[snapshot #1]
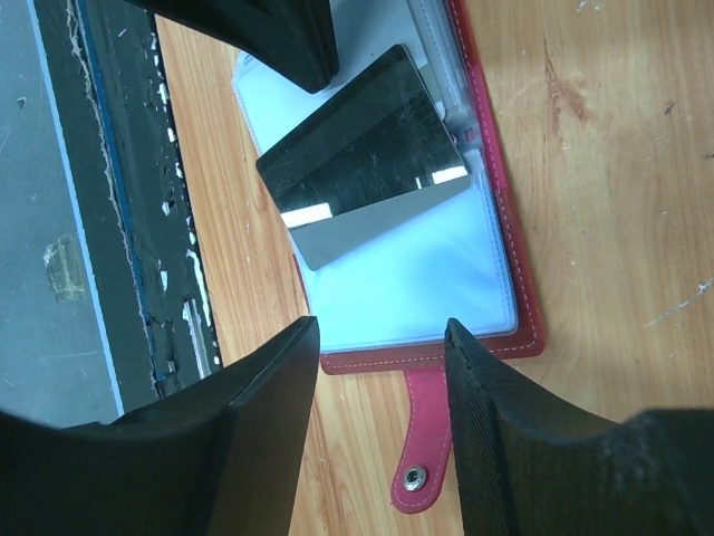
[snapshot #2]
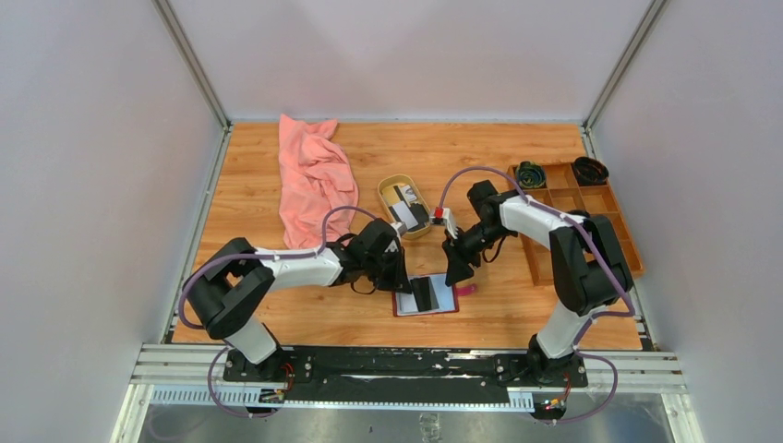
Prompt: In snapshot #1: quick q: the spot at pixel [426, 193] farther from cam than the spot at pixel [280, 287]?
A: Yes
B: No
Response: B

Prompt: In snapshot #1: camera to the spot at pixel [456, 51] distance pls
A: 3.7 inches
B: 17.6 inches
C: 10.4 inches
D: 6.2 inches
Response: D

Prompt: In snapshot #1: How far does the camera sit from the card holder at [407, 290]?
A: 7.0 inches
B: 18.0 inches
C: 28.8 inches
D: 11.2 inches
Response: A

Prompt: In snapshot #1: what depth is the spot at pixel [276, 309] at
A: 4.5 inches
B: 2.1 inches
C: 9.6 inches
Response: C

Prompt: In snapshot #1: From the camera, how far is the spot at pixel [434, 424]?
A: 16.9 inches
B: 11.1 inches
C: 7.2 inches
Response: C

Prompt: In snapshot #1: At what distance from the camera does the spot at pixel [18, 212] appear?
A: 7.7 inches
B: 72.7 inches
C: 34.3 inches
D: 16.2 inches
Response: D

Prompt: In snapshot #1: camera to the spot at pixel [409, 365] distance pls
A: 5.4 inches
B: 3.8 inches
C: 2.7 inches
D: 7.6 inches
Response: D

